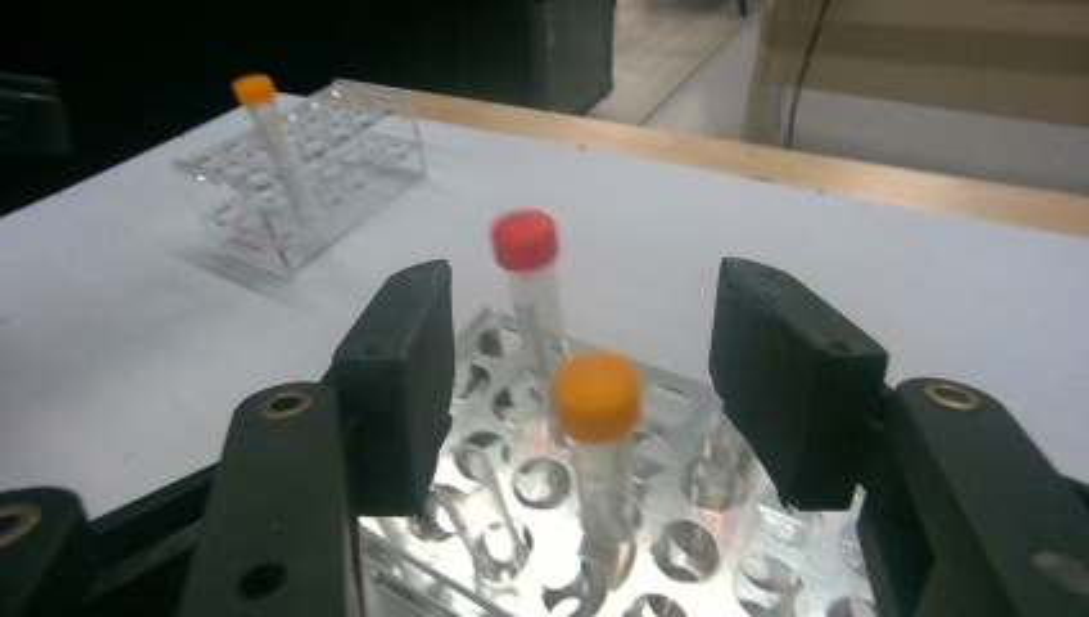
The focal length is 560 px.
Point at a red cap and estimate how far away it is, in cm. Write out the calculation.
Pixel: (522, 230)
Edges: (494, 240), (556, 240)
Size in the image = 556 − 494 = 62 px
Real size ≈ 1.9 cm
Distance from the camera = focal length × real size ÷ size in the image = 560 × 1.9 ÷ 62 = 17.2 cm
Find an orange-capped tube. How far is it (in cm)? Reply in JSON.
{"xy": [594, 386], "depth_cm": 13.0}
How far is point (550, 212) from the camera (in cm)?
42.9
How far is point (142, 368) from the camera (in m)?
0.327
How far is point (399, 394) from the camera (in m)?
0.076
